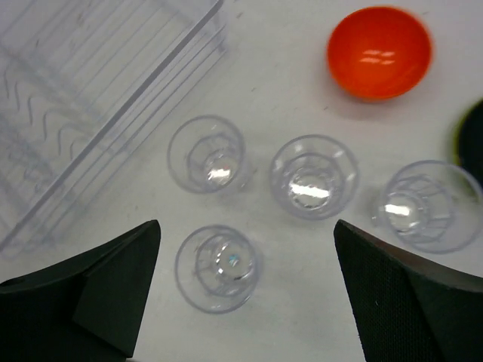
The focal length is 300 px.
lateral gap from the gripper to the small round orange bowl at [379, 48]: 15.8 centimeters to the right
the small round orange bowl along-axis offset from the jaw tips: 26.6 centimeters
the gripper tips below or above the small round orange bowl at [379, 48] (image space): below
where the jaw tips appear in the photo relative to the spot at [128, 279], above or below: above
